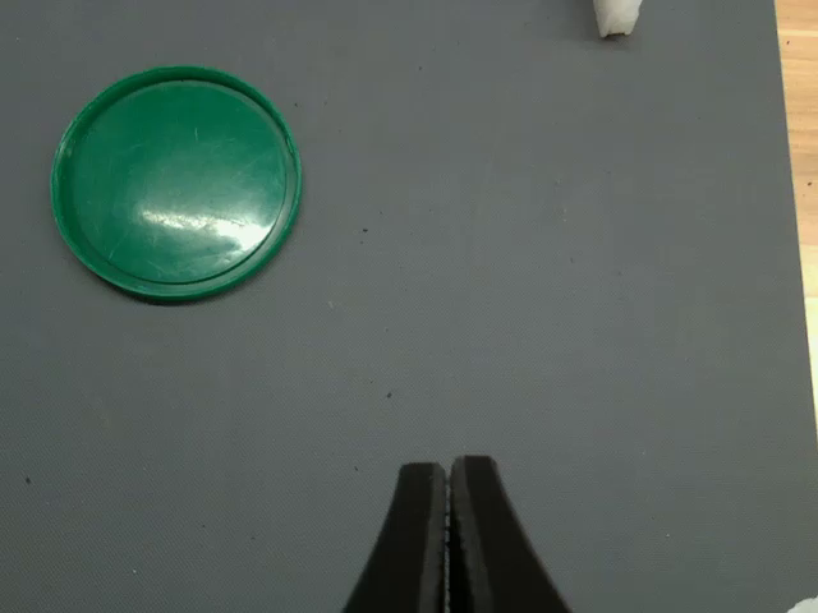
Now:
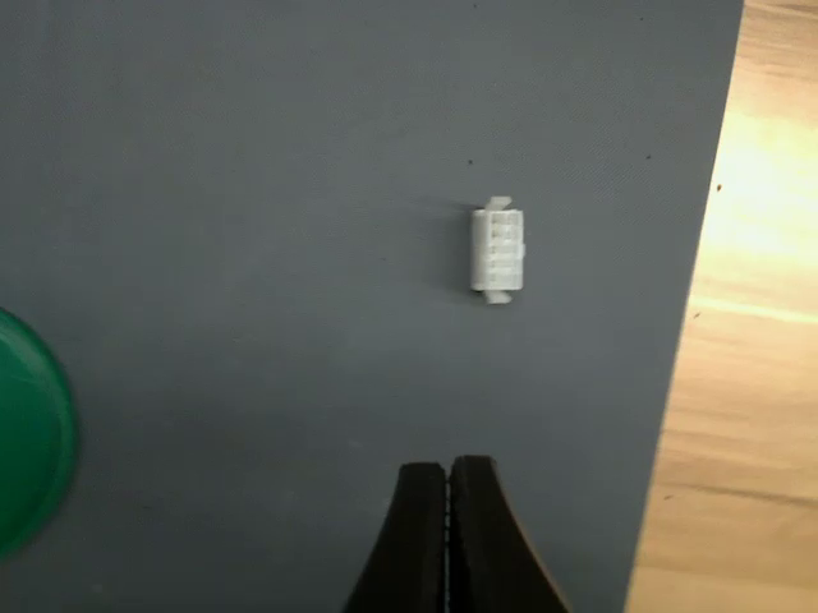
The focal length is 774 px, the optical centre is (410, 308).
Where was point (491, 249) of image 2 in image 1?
out of view
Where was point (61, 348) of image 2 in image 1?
[283, 109]
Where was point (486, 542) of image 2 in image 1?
on the gripper
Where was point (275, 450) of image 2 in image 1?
[461, 169]
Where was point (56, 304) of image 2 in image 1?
[277, 78]
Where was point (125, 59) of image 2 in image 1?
out of view
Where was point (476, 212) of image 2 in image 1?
out of view
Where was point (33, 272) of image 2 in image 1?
[258, 57]
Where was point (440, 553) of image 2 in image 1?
on the gripper
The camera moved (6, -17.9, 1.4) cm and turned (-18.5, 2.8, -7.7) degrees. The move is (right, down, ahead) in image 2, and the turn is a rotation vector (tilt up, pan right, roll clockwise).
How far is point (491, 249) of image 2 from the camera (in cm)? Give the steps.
Same point in image 1: out of view, so can't triangulate
Depth ≈ 22.1 cm
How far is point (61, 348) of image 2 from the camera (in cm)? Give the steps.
Same point in image 1: (283, 109)
Lens distortion: small
Corrected for the turn = (283, 109) rotated by (18.5, -2.8, 7.7) degrees = (272, -218)
Disparity in y = -218 - 348 = -566 px
Pixels from centre = -218 - 308 = -526 px
Depth = (focal length · move down - pixels from centre · move ahead) / disparity = (774 · (-17.9) - (-526) · 1.4) / (-566) = (-13854.6 - (-736.4)) / (-566) = -13118.2 / (-566) = 23.2 cm
